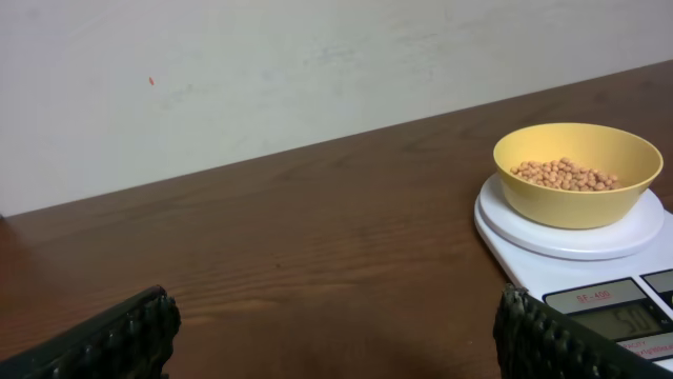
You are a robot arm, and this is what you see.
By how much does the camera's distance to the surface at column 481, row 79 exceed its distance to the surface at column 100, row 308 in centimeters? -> 26.2 centimetres.
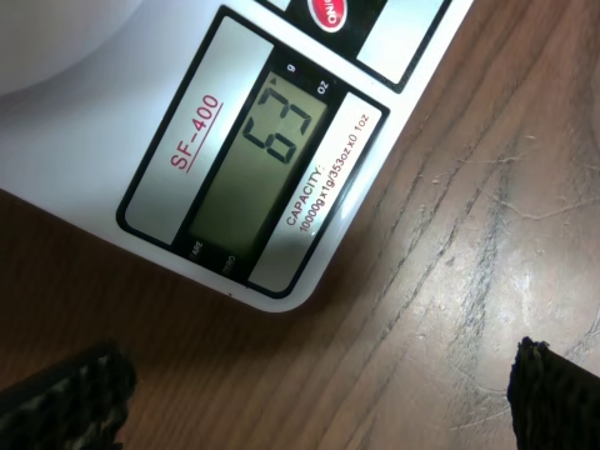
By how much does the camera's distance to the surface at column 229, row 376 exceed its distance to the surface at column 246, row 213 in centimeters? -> 2.5 centimetres.
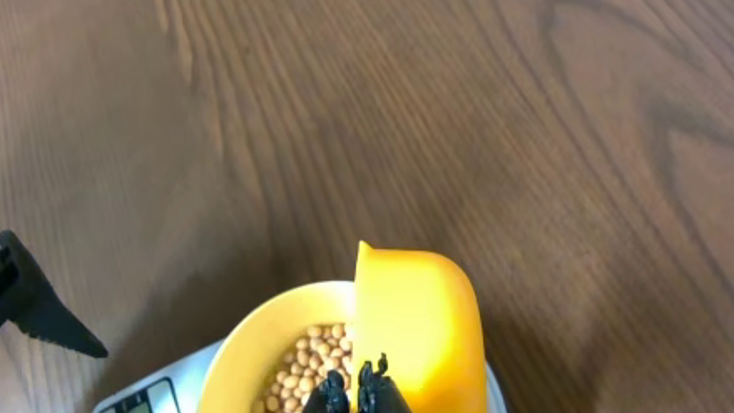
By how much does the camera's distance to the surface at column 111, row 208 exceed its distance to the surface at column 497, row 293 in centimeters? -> 7.3 centimetres.
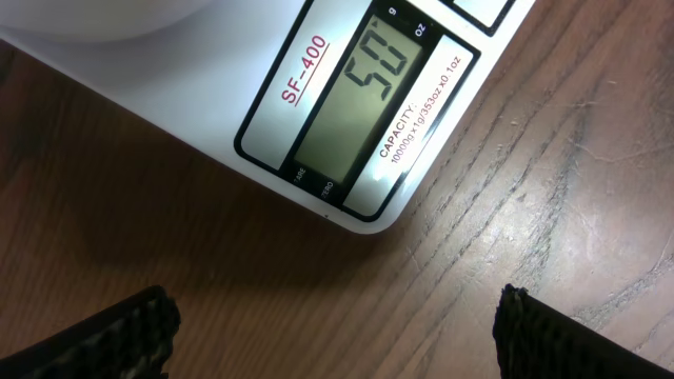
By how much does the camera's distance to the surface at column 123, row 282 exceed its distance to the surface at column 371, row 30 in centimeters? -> 4.0 centimetres.
